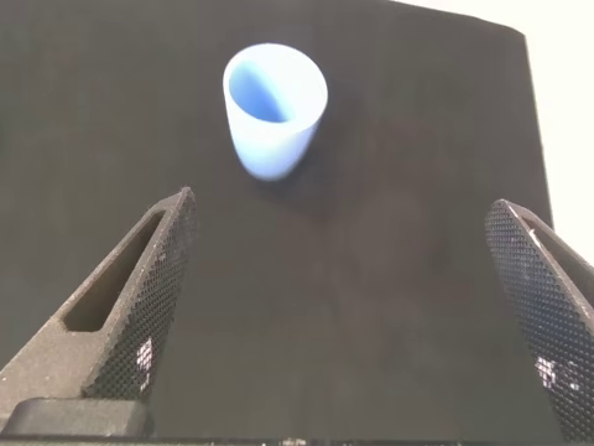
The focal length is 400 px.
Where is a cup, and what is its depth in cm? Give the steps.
Position in the image: (272, 79)
Endpoints: (268, 44), (287, 172)
Span in the image = √((287 - 268)² + (172 - 44)²) = 129 px
True span ≈ 10.8 cm
Depth = focal length · true span / span in the image = 400 · 10.8 / 129 = 33.5 cm
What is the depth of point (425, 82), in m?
0.47
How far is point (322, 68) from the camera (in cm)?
44.8
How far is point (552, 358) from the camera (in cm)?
9.3
